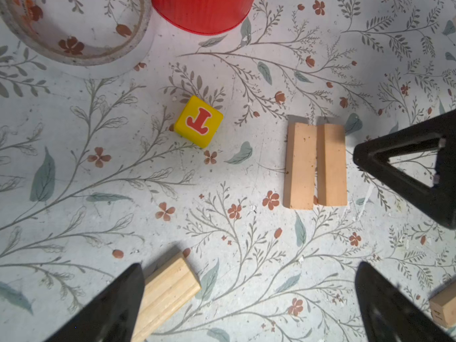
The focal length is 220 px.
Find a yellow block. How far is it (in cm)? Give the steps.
Location: (199, 120)
Opposite edges: (188, 139), (209, 105)
Size in pixels = sqrt((209 - 188)**2 + (139 - 105)**2) = 40 px
Real size ~ 3.0 cm
Distance = focal length * real size / size in pixels = 220 * 3.0 / 40 = 16.5 cm
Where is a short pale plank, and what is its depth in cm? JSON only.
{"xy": [173, 285], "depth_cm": 16.6}
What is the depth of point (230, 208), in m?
0.199
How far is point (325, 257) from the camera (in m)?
0.225
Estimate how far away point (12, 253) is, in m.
0.149
